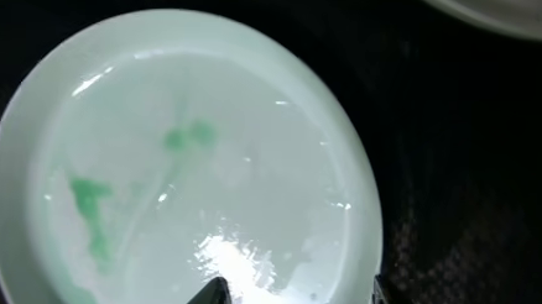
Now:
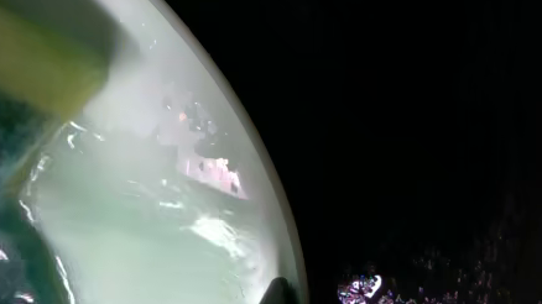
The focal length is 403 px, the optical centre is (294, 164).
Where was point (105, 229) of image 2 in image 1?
[200, 226]
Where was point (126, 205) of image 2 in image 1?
[216, 212]
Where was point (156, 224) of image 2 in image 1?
[231, 223]
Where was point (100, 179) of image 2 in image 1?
[204, 196]
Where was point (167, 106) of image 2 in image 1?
[248, 159]
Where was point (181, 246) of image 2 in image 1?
[243, 236]
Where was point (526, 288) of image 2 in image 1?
[426, 260]
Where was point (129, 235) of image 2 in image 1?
[213, 230]
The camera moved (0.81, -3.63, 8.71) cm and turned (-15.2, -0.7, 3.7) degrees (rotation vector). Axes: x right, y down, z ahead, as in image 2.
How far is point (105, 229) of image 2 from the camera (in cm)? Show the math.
Same point in image 1: (200, 226)
Lens distortion: small
With the camera's turn undone = (200, 226) rotated by (15.2, 0.7, -3.7) degrees = (207, 124)
Disparity in y = 124 − 229 = -105 px
Pixels from centre = 124 − 164 = -40 px
Depth = (focal length × move down − pixels from centre × move ahead) / disparity = (403 × (-3.63) − (-40) × 8.71) / (-105) = (-1462.89 − (-348.4)) / (-105) = -1114.49 / (-105) = 10.6 cm
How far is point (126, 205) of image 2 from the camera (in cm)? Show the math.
Same point in image 1: (216, 212)
Lens distortion: small
With the camera's turn undone = (216, 212) rotated by (15.2, 0.7, -3.7) degrees = (221, 109)
Disparity in y = 109 − 205 = -96 px
Pixels from centre = 109 − 164 = -55 px
Depth = (focal length × move down − pixels from centre × move ahead) / disparity = (403 × (-3.63) − (-55) × 8.71) / (-96) = (-1462.89 − (-479.05)) / (-96) = -983.84 / (-96) = 10.2 cm
